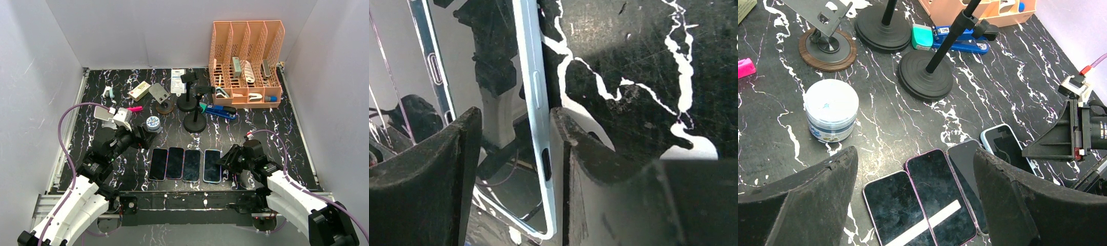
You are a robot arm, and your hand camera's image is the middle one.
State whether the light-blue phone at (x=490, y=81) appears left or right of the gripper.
Left.
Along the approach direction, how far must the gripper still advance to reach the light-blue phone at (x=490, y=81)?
2 cm.
